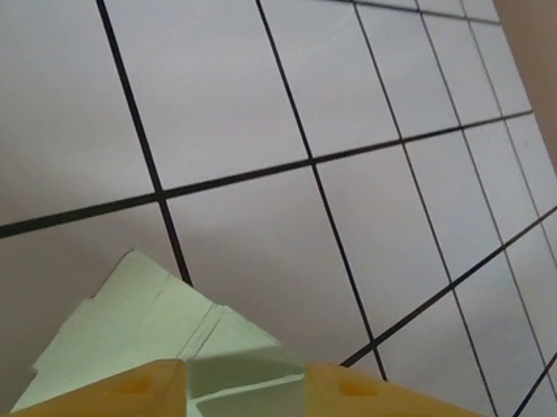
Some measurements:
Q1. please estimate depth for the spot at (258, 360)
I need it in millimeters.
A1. It's about 142 mm away.

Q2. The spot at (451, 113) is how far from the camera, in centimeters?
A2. Roughly 41.9 cm.

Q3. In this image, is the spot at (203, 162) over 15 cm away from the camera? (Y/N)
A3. Y.

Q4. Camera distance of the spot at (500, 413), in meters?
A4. Somewhere near 0.352 m.

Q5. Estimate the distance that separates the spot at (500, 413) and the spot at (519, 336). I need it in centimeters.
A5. I'd say 7.3 cm.

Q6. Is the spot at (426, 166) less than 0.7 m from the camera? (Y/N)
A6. Y.

